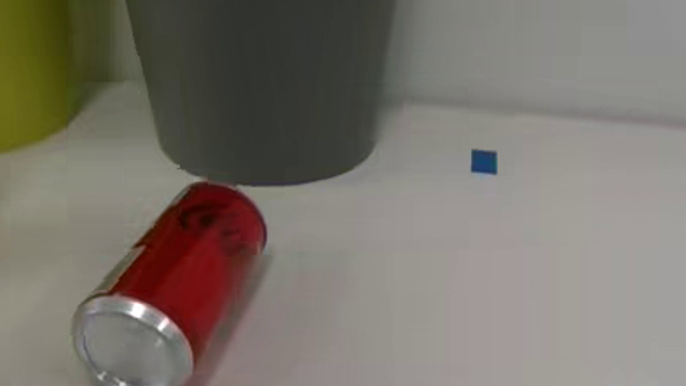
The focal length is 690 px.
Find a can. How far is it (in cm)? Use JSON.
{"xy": [149, 323], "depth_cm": 26.2}
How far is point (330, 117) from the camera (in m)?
0.44
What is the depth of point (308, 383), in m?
0.31
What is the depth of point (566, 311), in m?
0.36
